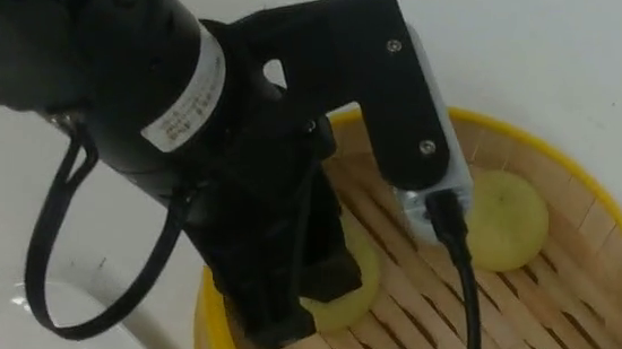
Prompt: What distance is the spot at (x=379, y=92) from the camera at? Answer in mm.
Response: 356 mm

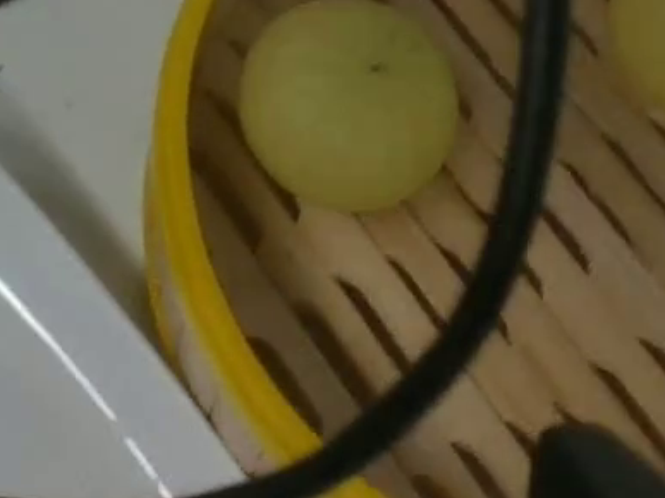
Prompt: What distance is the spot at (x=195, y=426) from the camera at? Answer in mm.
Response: 383 mm

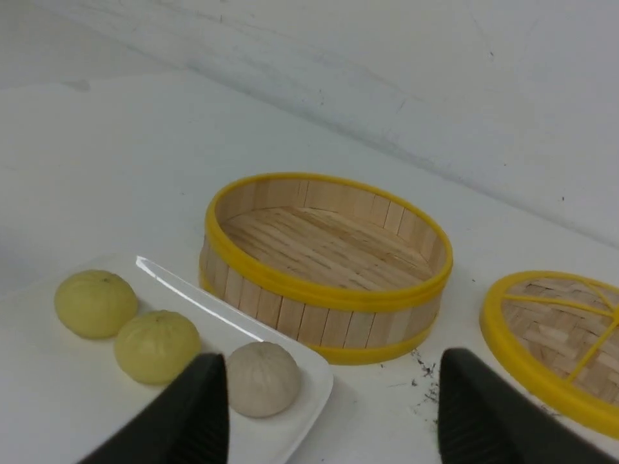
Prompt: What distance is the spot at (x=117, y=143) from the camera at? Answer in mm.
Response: 775 mm

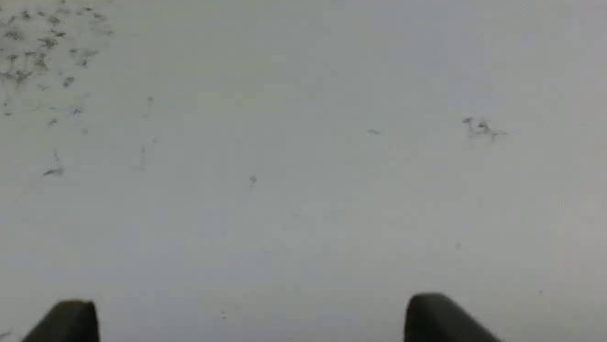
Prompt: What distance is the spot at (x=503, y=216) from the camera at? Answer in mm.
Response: 292 mm

